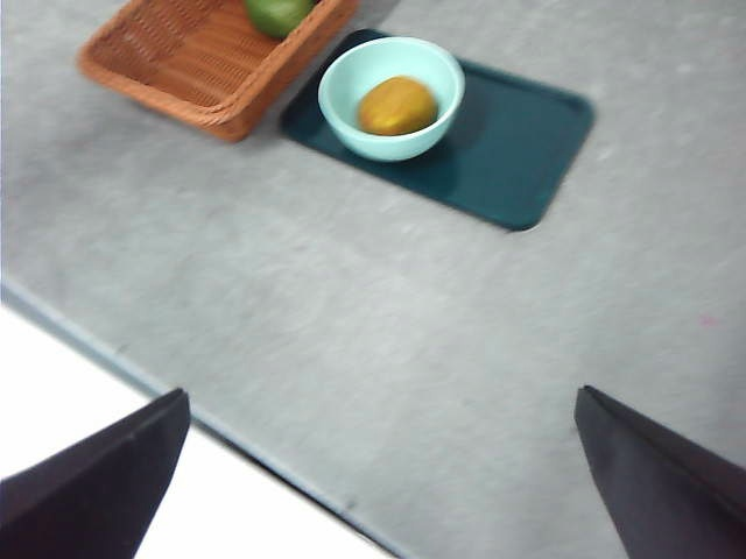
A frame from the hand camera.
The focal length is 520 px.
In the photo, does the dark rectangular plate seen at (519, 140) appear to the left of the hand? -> no
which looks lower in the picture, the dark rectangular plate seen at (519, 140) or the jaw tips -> the jaw tips
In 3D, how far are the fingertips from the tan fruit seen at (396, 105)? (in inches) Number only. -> 14.8
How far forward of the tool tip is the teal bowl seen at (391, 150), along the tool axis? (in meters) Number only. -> 0.351
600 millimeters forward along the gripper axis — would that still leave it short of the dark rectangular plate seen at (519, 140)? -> no
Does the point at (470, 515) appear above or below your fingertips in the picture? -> below
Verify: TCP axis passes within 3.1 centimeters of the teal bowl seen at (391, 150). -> yes
